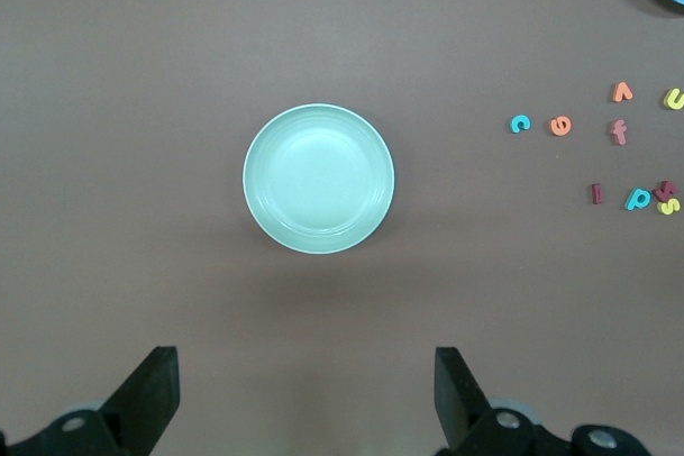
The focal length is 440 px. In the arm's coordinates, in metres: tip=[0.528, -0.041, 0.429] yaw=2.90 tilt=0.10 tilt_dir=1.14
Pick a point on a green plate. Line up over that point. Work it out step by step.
Green plate: pixel (317, 164)
Where the gripper would land: (333, 177)
Gap right in the picture ≈ -0.021 m
Gap up in the picture ≈ 0.019 m
Picture right, in the arm's axes = (cos(yaw), sin(yaw)) = (cos(2.90), sin(2.90)) = (-0.971, 0.239)
Picture up, in the arm's axes = (-sin(yaw), cos(yaw)) = (-0.239, -0.971)
Move = gap right · picture right + gap up · picture up = -0.021 · (-0.971, 0.239) + 0.019 · (-0.239, -0.971) = (0.016, -0.023) m
Target = tip + move = (0.528, -0.041) + (0.016, -0.023) = (0.544, -0.064) m
Length of the move = √(0.016² + (-0.023)²) = 0.028 m
Lined up already (within 0.02 m)? 0.028 ≥ 0.02, so no
